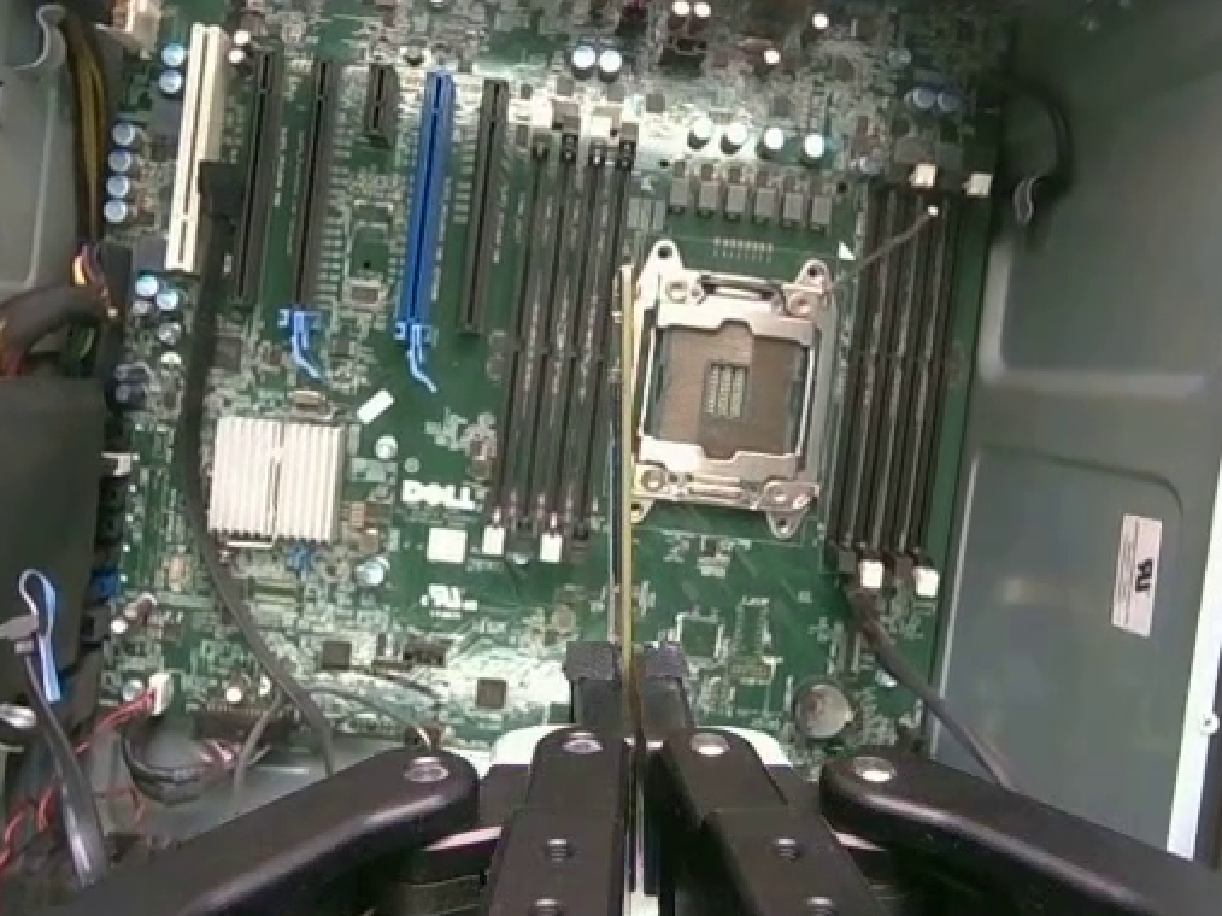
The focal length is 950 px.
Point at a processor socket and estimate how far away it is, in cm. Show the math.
Pixel: (738, 348)
Edges: (714, 504), (740, 276)
Span in pixels = √((740 − 714)² + (504 − 276)²) = 229 px
Real span ≈ 8.4 cm
Depth = focal length × real span ÷ span in pixels = 950 × 8.4 ÷ 229 = 34.8 cm
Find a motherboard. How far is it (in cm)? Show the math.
Pixel: (497, 165)
Edges: (127, 334), (968, 359)
Span in pixels = √((968 − 127)² + (359 − 334)²) = 841 px
Real span ≈ 31.0 cm
Depth = focal length × real span ÷ span in pixels = 950 × 31.0 ÷ 841 = 35.0 cm
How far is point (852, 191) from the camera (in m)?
0.351
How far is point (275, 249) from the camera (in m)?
0.344
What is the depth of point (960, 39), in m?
0.352
